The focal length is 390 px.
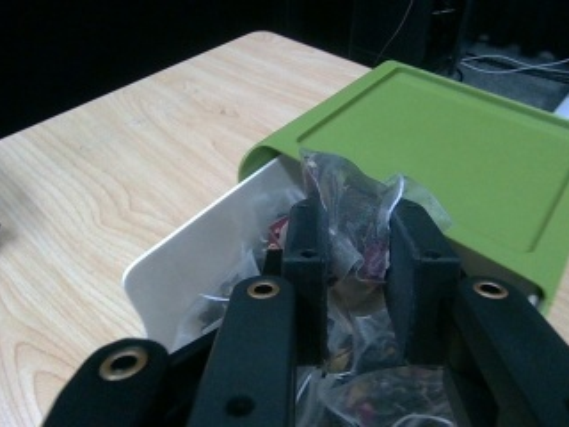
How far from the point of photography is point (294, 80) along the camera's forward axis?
0.502 meters

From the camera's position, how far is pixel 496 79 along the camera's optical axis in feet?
5.400

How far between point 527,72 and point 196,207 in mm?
1905

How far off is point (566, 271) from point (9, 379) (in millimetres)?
389

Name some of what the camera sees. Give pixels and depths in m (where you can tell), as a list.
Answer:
- white box [198,258]: 0.187 m
- crinkled clear plastic packet [352,201]

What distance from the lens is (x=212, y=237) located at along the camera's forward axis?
188mm

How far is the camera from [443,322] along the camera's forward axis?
0.242ft

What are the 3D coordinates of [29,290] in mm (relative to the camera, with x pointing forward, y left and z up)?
(296, 185, -56)

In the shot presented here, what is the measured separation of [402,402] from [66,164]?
0.394 m

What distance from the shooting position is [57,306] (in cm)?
28.5

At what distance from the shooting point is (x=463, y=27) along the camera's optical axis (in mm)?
1351

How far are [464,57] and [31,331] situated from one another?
80.03 inches

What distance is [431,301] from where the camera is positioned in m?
0.074

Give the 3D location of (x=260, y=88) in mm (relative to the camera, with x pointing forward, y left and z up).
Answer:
(492, 29, 159)

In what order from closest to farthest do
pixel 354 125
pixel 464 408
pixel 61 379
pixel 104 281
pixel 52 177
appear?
1. pixel 464 408
2. pixel 354 125
3. pixel 61 379
4. pixel 104 281
5. pixel 52 177

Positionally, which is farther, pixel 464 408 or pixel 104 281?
pixel 104 281

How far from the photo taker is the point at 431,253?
7.5 centimetres

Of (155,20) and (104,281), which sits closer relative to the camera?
(104,281)
